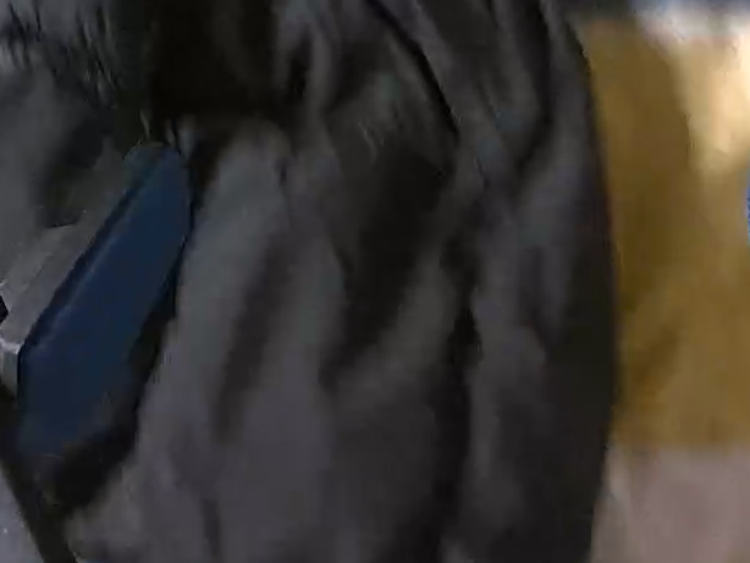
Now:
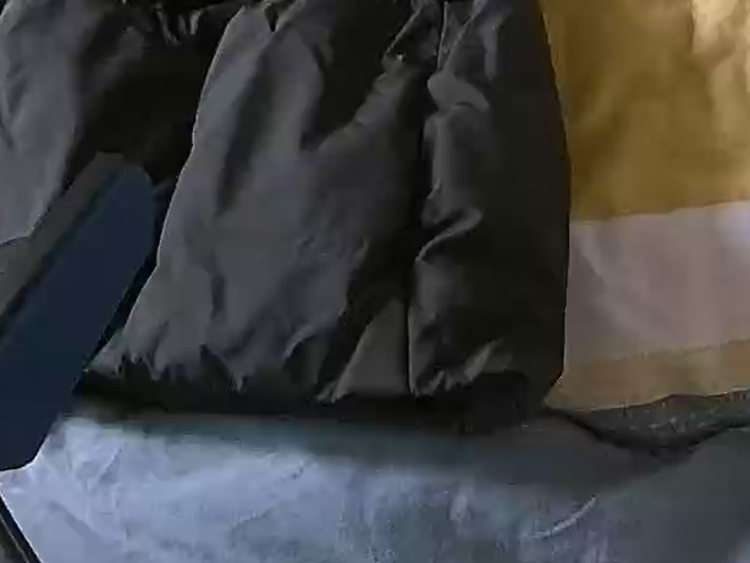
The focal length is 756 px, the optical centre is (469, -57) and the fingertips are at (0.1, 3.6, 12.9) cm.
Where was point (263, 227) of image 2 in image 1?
[268, 474]
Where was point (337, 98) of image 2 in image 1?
[362, 314]
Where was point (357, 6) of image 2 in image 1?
[394, 192]
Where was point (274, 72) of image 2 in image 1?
[285, 259]
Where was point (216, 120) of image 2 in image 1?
[211, 311]
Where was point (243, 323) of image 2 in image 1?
out of view
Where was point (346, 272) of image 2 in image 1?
[366, 557]
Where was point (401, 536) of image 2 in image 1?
out of view
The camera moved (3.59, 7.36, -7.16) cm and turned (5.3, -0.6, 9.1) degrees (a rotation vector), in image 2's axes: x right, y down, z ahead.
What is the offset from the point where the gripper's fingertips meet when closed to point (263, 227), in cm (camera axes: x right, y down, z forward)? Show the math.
Same point in image 1: (268, 474)
Lens distortion: too large to triangulate
Depth: about 22.3 cm
Right of the camera: about -6.6 cm
Down from the camera: about 9.1 cm
From the fingertips = (right, down, depth) - fingertips = (-6.6, 9.1, 22.3) - (0.1, 3.6, 12.9) = (-6.7, 5.5, 9.4) cm
Between the fingers? no
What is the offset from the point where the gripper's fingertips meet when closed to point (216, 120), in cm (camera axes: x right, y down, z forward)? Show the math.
Same point in image 1: (211, 311)
Lens distortion: too large to triangulate
Depth: about 26.2 cm
Right of the camera: about -9.3 cm
Down from the camera: about 6.5 cm
From the fingertips = (right, down, depth) - fingertips = (-9.3, 6.5, 26.2) - (0.1, 3.6, 12.9) = (-9.4, 2.9, 13.3) cm
Between the fingers? no
